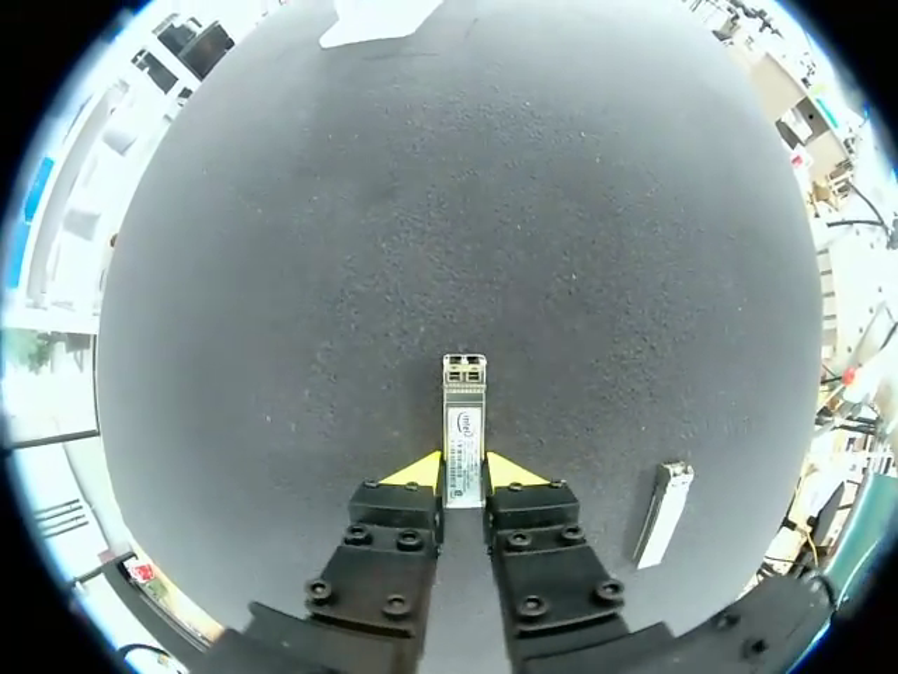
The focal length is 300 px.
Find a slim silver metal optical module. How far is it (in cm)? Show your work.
Position in the image: (463, 368)
Edge pixels: (444, 431), (483, 431)
Size in the image = 483 - 444 = 39 px
Real size ≈ 1.4 cm
Distance = focal length × real size / size in the image = 300 × 1.4 / 39 = 10.8 cm
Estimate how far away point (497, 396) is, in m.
0.102
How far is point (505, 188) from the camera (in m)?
0.107
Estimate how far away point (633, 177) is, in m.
0.105
